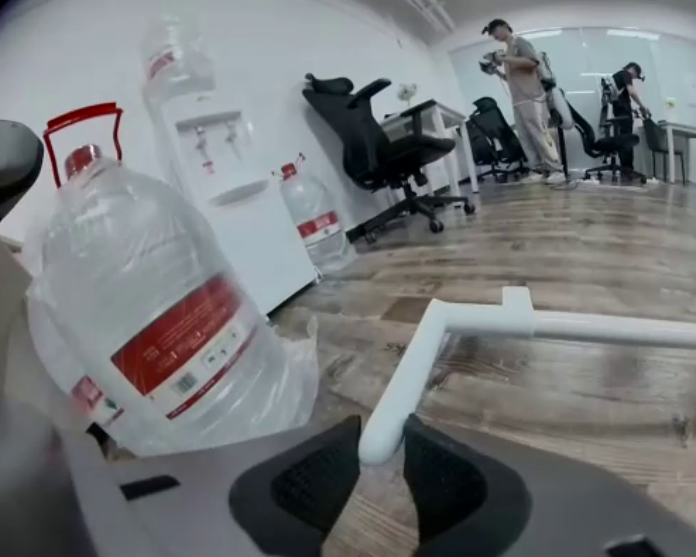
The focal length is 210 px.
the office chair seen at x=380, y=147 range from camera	97.1cm.
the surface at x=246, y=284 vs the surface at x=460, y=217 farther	The surface at x=460, y=217.
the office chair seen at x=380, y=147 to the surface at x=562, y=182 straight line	179.2cm.
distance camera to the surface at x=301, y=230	90.5cm.
